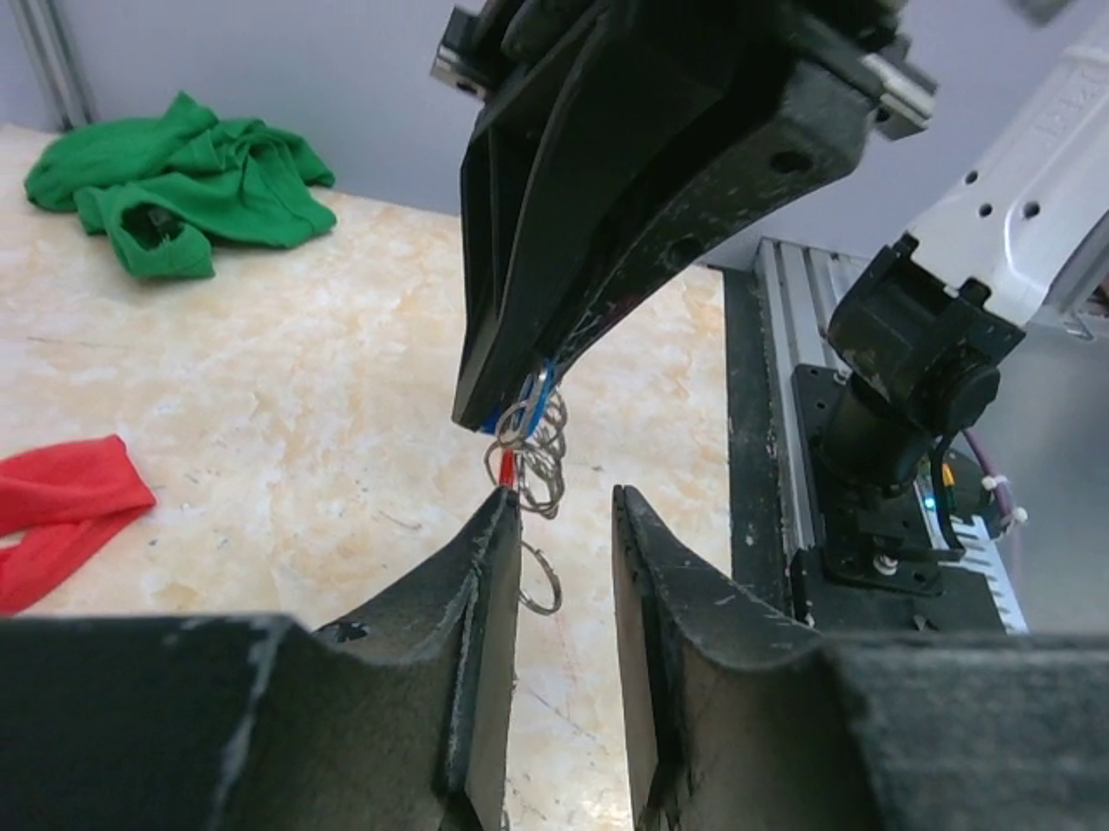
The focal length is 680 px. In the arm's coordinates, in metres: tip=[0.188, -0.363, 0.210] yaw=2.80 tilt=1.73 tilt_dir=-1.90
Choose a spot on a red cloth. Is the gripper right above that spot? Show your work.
Red cloth: at (71, 494)
Spot straight below the gripper: (521, 819)
Offset right in the picture ≈ -0.231 m
Offset up in the picture ≈ 0.122 m
Picture right, in the arm's axes = (cos(yaw), sin(yaw)) = (cos(2.80), sin(2.80)) = (-0.942, 0.335)
Picture up, in the arm's axes = (-sin(yaw), cos(yaw)) = (-0.335, -0.942)
Move = offset right × picture right + offset up × picture up = -0.231 × (-0.942, 0.335) + 0.122 × (-0.335, -0.942) = (0.177, -0.192) m
Goal = tip + move = (0.188, -0.363) + (0.177, -0.192) = (0.365, -0.555) m
Length of the move = √(0.177² + (-0.192)²) = 0.261 m
Lined up (within 0.02 m)? 0.261 ≥ 0.02, so no
